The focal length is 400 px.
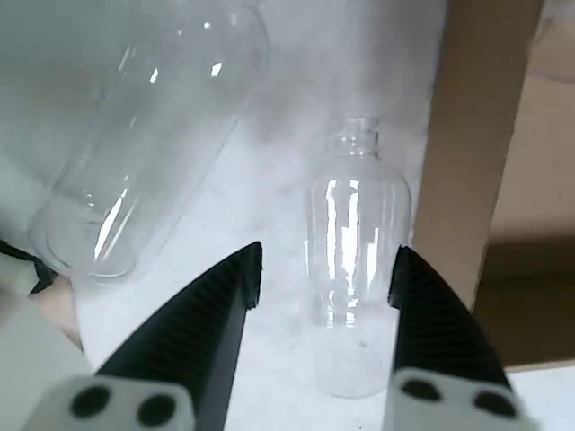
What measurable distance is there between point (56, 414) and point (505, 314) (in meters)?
0.186

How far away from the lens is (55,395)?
0.239 feet

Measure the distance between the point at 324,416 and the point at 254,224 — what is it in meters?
0.123

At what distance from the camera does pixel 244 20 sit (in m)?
0.146

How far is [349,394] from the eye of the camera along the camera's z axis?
22.5 cm

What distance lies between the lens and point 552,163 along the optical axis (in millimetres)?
182

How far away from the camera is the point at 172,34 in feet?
0.482

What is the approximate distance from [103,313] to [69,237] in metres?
0.043

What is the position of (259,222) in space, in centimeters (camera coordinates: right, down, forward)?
(-1.7, 0.3, 18.2)

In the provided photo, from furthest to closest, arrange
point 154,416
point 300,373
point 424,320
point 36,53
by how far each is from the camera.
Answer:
point 300,373 → point 36,53 → point 424,320 → point 154,416

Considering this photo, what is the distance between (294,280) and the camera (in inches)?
7.64

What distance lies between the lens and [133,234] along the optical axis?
0.180 meters

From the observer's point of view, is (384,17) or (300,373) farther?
(300,373)

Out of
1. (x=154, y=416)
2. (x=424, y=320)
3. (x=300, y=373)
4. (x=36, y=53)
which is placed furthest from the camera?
(x=300, y=373)

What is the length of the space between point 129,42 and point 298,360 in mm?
164

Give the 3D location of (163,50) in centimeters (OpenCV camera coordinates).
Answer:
(-4.9, -6.0, 14.9)

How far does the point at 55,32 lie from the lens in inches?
5.72

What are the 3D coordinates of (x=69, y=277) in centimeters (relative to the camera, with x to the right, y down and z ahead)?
(-10.6, 2.9, 18.8)

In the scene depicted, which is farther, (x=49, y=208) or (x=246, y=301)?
(x=49, y=208)

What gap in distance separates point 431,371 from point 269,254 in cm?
11.3

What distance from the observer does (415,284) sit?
0.113m

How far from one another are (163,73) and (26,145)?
0.063 m

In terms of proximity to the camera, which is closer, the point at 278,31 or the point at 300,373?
the point at 278,31
